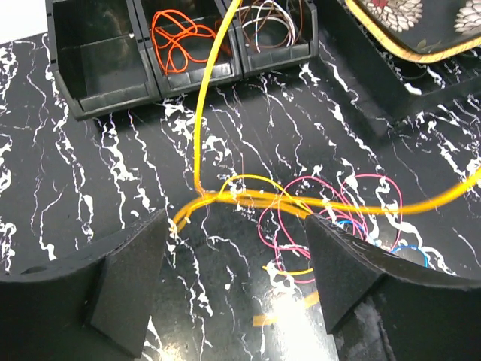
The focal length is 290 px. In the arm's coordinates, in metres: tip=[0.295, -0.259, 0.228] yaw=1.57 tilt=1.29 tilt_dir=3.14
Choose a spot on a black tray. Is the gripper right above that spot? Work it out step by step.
Black tray: pixel (101, 68)
Where the gripper would land: (238, 274)
Gap right in the picture ≈ -0.224 m
Gap up in the picture ≈ 0.313 m
Picture right, in the arm's axes = (cos(yaw), sin(yaw)) = (cos(1.57), sin(1.57)) = (0.001, 1.000)
Picture up, in the arm's axes = (-sin(yaw), cos(yaw)) = (-1.000, 0.001)
Move = gap right × picture right + gap up × picture up = -0.224 × (0.001, 1.000) + 0.313 × (-1.000, 0.001) = (-0.313, -0.224) m
Goal = tip + move = (0.295, -0.259) + (-0.313, -0.224) = (-0.018, -0.483) m
Distance to move = √((-0.313)² + (-0.224)²) = 0.385 m
Lined up (within 0.02 m)? 0.385 ≥ 0.02, so no
